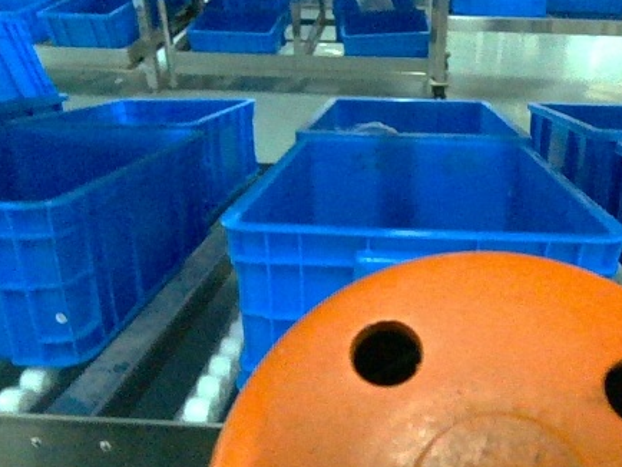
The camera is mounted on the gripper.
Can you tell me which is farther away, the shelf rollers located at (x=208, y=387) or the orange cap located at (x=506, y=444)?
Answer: The shelf rollers
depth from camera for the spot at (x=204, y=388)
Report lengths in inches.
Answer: About 21.3 inches
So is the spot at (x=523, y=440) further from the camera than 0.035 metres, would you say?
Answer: Yes
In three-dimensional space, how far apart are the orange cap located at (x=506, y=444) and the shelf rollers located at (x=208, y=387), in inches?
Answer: About 19.7 inches
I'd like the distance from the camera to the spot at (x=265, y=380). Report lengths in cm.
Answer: About 8.2 centimetres
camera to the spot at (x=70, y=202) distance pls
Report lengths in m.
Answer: About 0.531 metres
